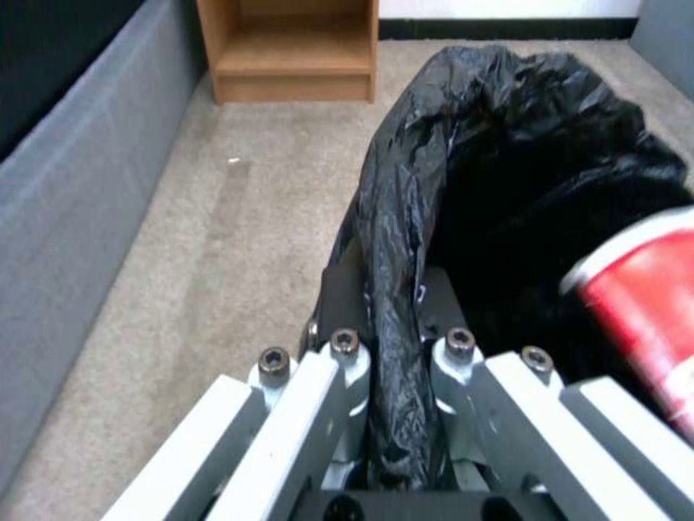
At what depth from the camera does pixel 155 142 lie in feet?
2.249

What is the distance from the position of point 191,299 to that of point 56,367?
173 millimetres

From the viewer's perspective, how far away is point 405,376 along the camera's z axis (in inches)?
3.61

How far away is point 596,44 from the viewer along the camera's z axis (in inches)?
43.02

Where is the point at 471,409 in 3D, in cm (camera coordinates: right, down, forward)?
(3.1, 2.8, 8.7)

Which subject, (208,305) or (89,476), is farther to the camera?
(208,305)

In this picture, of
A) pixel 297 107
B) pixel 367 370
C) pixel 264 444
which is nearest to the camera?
pixel 264 444

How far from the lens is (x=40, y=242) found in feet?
1.365

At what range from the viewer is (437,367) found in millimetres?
91

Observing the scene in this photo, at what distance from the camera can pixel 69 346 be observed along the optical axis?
1.521 feet

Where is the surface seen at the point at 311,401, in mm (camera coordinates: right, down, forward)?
(-8, 23, 77)

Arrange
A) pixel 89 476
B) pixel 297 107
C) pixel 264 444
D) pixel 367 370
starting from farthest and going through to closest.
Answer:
1. pixel 297 107
2. pixel 89 476
3. pixel 367 370
4. pixel 264 444

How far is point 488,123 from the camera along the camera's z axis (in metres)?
0.147

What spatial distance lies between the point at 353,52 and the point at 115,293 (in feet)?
2.197

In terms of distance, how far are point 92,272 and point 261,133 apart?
0.412 meters

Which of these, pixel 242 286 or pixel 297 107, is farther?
pixel 297 107

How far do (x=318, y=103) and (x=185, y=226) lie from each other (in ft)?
1.364

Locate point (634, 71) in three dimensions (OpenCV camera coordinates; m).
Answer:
(0.814, -0.399, 0.994)

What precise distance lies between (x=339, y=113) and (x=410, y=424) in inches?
32.10

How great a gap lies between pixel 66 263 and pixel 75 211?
5.4cm

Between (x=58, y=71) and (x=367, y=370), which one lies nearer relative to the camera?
(x=367, y=370)

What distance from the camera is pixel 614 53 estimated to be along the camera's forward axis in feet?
3.458

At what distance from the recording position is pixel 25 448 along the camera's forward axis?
0.405m
